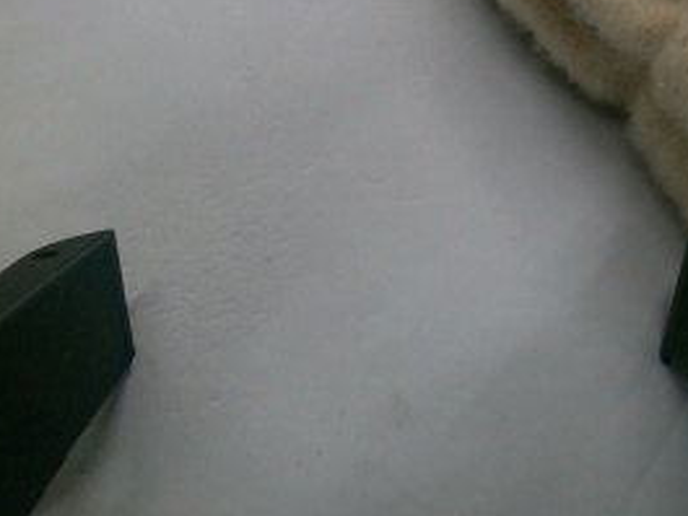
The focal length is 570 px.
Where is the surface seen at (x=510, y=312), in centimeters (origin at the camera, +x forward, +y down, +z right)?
(10.0, 1.0, 3.0)

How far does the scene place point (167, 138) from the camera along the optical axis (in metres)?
0.117

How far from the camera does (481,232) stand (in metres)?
0.108

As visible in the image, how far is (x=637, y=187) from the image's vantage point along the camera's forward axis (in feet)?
0.368

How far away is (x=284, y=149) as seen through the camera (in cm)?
11.6

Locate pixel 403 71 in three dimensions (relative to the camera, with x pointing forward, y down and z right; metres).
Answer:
(0.125, -0.041, 0.013)

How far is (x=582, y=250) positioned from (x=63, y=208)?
10.0 cm

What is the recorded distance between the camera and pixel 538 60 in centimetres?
12.7

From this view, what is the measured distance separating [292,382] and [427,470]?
0.026 meters

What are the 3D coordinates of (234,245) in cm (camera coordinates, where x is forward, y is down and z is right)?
(10.6, -0.2, -2.0)

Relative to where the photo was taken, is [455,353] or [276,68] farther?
[276,68]

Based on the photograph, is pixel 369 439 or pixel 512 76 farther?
pixel 512 76

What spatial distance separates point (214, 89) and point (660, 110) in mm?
88

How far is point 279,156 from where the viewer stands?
115 mm

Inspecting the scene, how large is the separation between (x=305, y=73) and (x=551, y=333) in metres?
0.075

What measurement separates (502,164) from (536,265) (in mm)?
23

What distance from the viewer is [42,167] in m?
0.114

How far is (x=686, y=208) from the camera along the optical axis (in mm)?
102

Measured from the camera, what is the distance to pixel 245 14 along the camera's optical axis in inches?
5.19

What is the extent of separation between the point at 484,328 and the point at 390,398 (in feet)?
0.069
